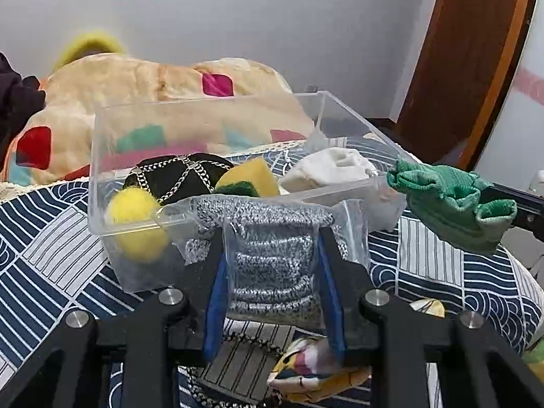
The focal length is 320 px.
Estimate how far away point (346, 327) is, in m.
0.07
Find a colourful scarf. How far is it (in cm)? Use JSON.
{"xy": [316, 371], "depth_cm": 8.2}
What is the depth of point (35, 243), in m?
0.20
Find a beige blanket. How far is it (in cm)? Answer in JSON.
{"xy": [151, 88], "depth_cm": 67.4}
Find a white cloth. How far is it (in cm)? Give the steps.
Pixel: (328, 168)
Edges: (283, 175), (368, 160)
Span in pixels = sqrt((368 - 283)^2 + (175 - 160)^2) = 86 px
Actual span: about 7.5 cm
Distance from the camera = focal length * actual span / span in pixels = 320 * 7.5 / 86 = 27.9 cm
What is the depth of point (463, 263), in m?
0.26
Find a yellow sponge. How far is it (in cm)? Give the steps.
Pixel: (252, 178)
Edges: (224, 173), (276, 179)
Span in pixels = sqrt((276 - 224)^2 + (179 - 173)^2) = 52 px
Actual span: about 3.8 cm
Distance from the camera = focal length * actual span / span in pixels = 320 * 3.8 / 52 = 23.4 cm
